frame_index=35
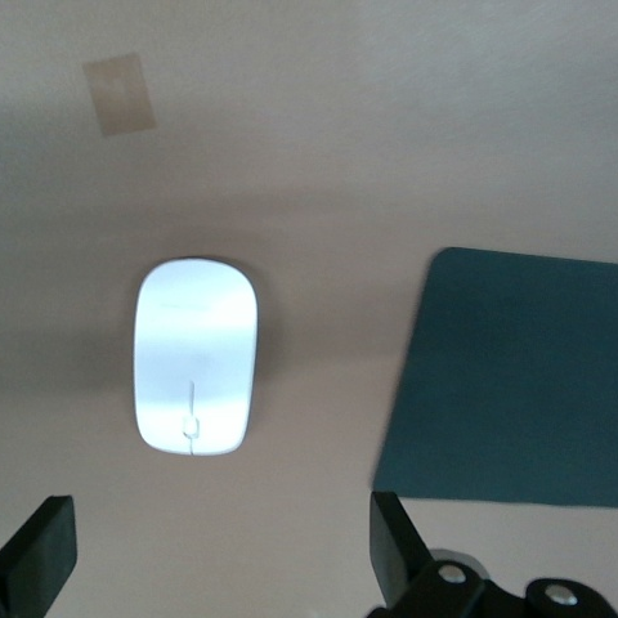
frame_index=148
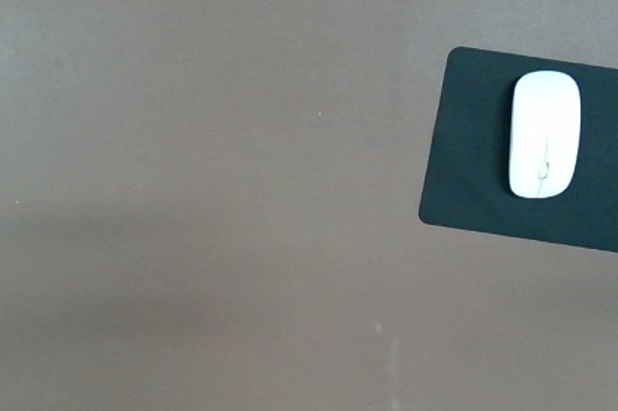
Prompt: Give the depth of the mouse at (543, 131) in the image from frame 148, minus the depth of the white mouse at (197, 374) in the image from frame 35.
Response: 25.2cm

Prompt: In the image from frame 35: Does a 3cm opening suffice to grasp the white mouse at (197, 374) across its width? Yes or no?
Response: No

